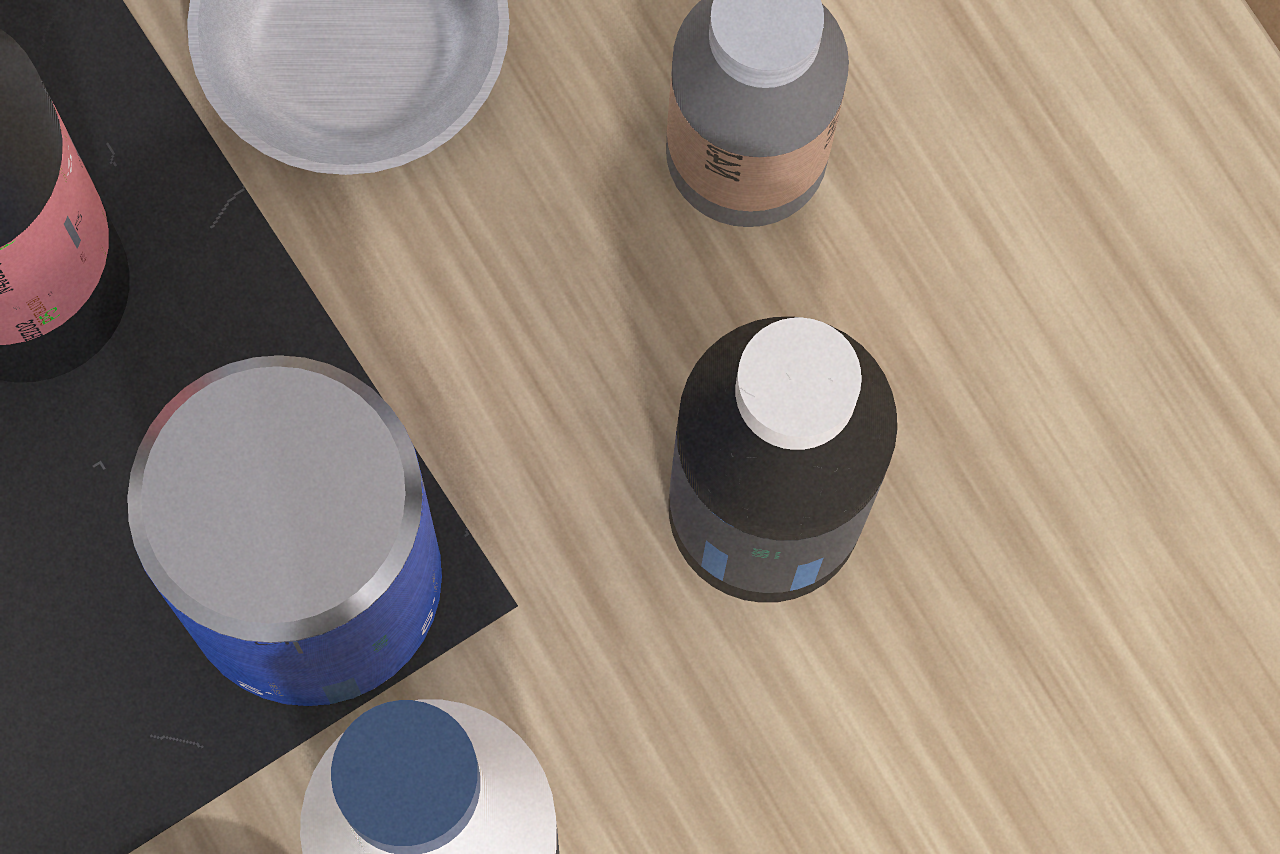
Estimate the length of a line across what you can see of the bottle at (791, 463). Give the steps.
True size ≈ 5.4 cm
Endpoints: (677, 425), (877, 492)
Apparent size = sqrt((877 - 677)^2 + (492 - 425)^2) = 211 px
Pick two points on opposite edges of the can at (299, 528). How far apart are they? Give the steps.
True size ≈ 7.2 cm
Endpoints: (143, 567), (426, 497)
Apparent size = sqrt((426 - 143)^2 + (567 - 497)^2) = 292 px
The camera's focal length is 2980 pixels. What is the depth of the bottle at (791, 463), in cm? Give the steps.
Distance = focal length * true size / apparent size = 2980 * 5.4 / 211 = 76.3 cm
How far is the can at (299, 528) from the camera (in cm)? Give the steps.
Distance = focal length * true size / apparent size = 2980 * 7.2 / 292 = 73.5 cm
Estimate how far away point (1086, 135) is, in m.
0.89
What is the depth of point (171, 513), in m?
0.74
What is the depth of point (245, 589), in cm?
73.9
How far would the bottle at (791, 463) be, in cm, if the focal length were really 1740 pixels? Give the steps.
Distance = focal length * true size / apparent size = 1740 * 5.4 / 211 = 44.5 cm
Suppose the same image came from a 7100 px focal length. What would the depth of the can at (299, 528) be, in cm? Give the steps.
Distance = focal length * true size / apparent size = 7100 * 7.2 / 292 = 175.1 cm
